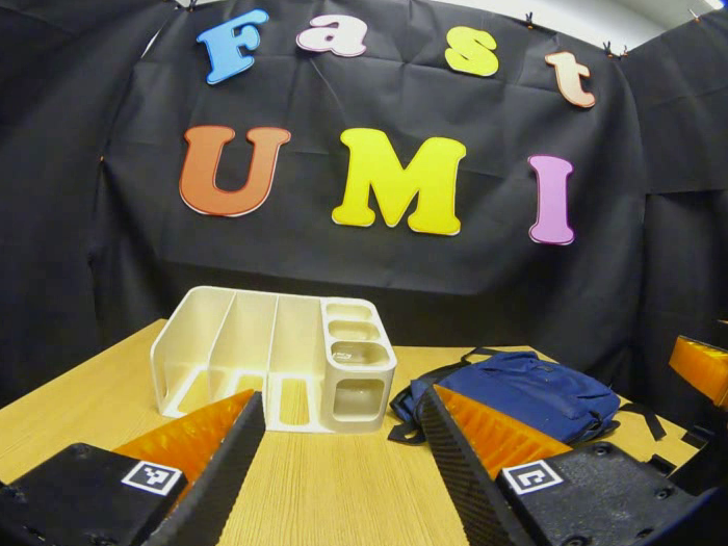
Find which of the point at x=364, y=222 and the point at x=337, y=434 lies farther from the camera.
The point at x=364, y=222.

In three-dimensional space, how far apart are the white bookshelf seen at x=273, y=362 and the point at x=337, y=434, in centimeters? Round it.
Roughly 24 cm.

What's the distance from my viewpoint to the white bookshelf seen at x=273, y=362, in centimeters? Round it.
Roughly 62 cm.

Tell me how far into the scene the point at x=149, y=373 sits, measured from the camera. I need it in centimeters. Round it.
Roughly 50 cm.

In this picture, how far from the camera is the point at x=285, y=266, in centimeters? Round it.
Roughly 85 cm.

